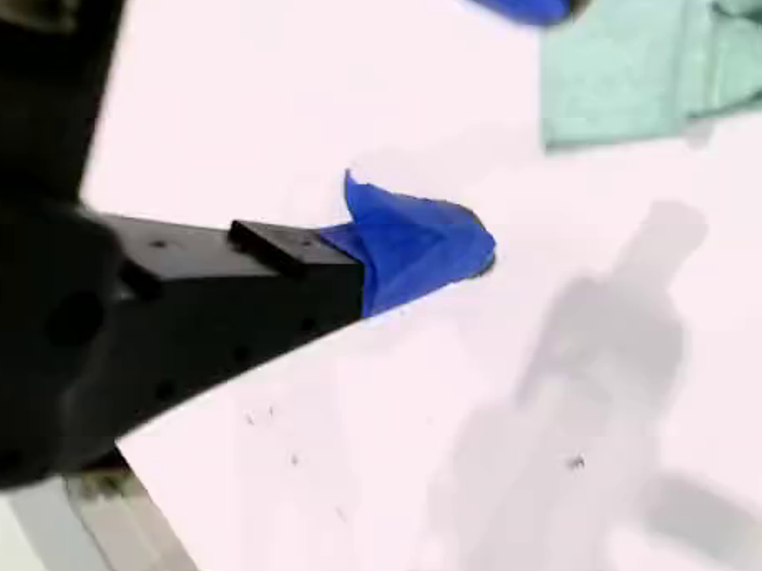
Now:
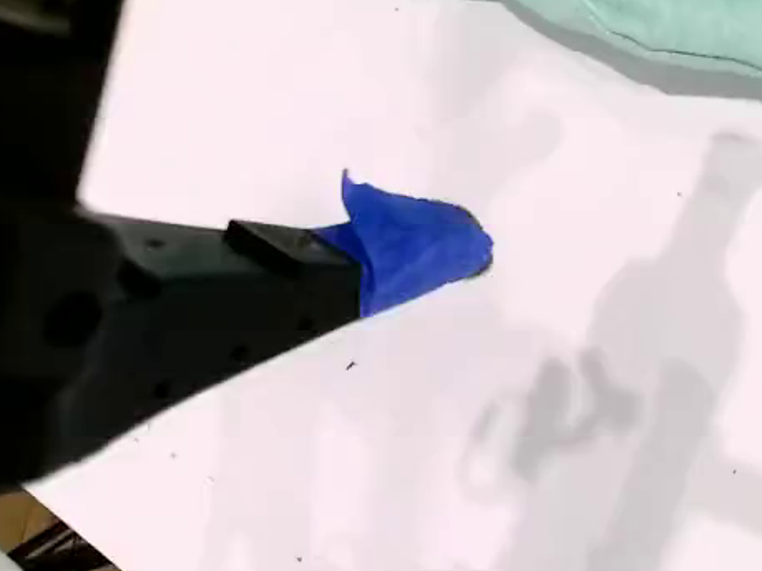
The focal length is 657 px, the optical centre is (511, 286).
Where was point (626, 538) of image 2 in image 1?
out of view
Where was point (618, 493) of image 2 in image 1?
out of view
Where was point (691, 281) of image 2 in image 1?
out of view
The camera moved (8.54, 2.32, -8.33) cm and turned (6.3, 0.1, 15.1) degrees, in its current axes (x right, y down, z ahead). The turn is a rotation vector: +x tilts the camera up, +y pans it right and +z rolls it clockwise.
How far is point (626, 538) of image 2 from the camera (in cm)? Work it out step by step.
In image 1: out of view, so can't triangulate
Estimated depth ~ 19.3 cm
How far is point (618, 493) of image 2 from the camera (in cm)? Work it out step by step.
In image 1: out of view, so can't triangulate
Estimated depth ~ 19.4 cm
